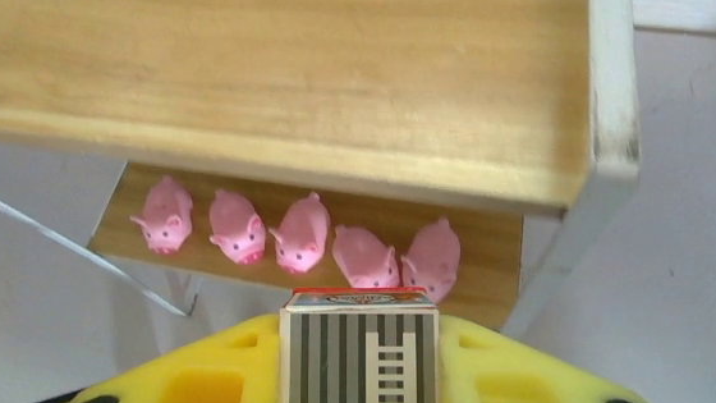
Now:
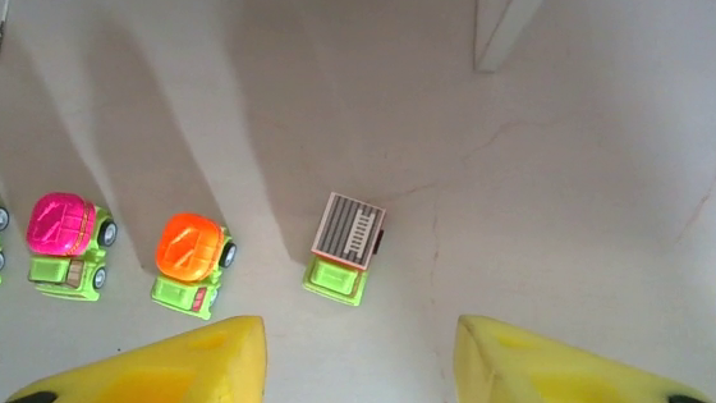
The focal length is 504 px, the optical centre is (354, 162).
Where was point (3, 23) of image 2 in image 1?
[196, 295]
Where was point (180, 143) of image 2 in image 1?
hidden
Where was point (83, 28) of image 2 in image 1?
[241, 304]
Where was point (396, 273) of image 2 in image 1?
out of view
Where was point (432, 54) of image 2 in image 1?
hidden
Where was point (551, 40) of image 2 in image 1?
hidden
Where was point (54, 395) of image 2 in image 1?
on the gripper
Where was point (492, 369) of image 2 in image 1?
on the gripper
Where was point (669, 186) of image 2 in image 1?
out of view
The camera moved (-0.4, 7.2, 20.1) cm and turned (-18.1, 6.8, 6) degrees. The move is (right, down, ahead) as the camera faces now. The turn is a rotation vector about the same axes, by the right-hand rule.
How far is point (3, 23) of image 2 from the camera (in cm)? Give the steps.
Same point in image 1: (196, 295)
Lens distortion: small
With the camera's turn undone = (196, 295) rotated by (18.1, -6.8, -6) degrees = (141, 154)
Shift in x = 141 - 3 = 138 px
Pixels from centre = 141 - 354 = -213 px
Depth = (focal length * move right - pixels from centre * move ahead) / shift = (504 * (-0.4) - (-213) * 20.1) / 138 = (-201.6 - (-4281.3)) / 138 = 4079.7 / 138 = 29.6 cm
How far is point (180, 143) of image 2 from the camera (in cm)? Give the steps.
Same point in image 1: hidden, so can't triangulate
Depth by eye: about 27.2 cm
